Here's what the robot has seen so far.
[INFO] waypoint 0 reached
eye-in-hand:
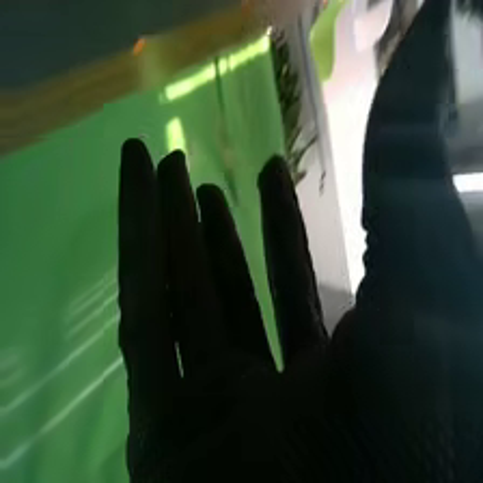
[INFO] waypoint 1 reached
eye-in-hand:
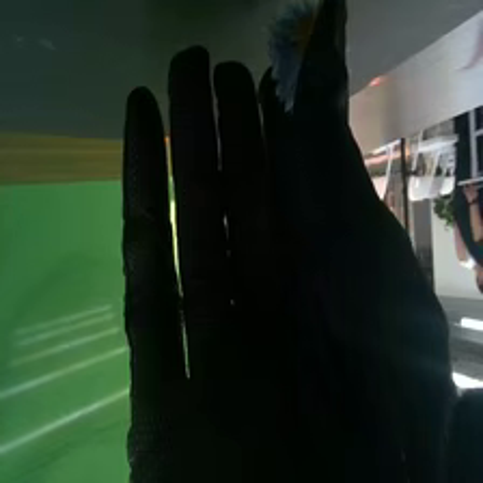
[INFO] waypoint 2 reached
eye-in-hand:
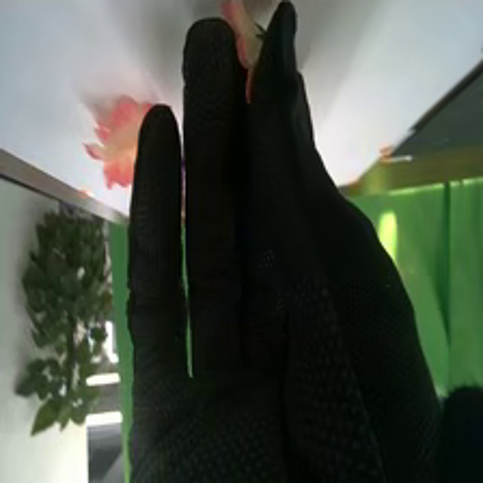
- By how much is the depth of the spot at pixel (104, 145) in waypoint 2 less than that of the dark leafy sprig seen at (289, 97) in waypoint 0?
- 280 cm.
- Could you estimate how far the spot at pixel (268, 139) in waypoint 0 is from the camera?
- 142 cm.
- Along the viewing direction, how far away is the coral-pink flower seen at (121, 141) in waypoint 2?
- 13 cm.
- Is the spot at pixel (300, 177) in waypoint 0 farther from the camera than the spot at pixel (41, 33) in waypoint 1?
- Yes.
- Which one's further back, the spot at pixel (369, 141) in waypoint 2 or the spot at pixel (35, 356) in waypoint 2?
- The spot at pixel (35, 356) in waypoint 2.
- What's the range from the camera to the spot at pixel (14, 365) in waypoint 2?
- 215 cm.
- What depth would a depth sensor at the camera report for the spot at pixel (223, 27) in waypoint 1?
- 13 cm.
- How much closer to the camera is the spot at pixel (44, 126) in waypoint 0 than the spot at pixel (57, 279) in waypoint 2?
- 201 cm.
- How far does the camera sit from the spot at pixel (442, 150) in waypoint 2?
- 26 cm.
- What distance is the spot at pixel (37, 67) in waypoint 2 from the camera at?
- 11 cm.
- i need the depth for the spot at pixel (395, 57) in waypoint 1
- 19 cm.
